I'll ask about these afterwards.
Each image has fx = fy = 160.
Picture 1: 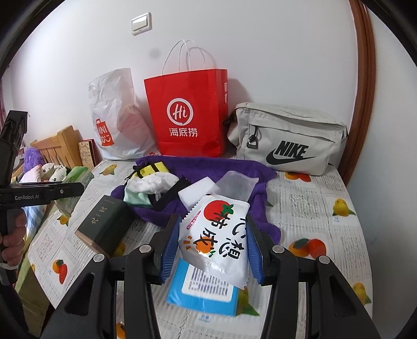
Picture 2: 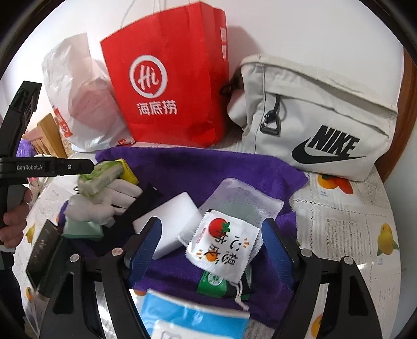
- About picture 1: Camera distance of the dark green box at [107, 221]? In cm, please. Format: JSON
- {"result_cm": 25.2}
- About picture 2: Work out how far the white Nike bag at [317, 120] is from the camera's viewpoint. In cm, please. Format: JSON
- {"result_cm": 18.8}
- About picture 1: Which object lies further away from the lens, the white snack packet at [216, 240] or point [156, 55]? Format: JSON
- {"result": "point [156, 55]"}
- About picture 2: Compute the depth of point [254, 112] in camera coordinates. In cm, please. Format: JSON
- {"result_cm": 24.5}
